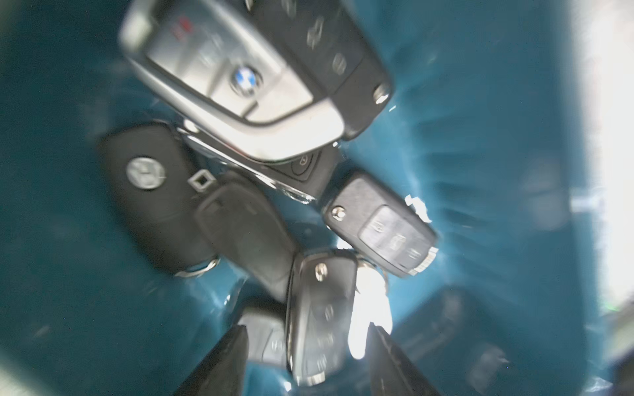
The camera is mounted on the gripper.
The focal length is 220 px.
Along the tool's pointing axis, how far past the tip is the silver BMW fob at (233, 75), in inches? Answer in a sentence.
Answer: In the pointing direction, the distance still to close between the jaws and the silver BMW fob at (233, 75) is 0.9 inches.
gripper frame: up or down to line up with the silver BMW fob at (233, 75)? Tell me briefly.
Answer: Go up.
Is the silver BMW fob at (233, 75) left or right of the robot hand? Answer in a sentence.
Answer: For alignment with the silver BMW fob at (233, 75), the direction of travel is left.
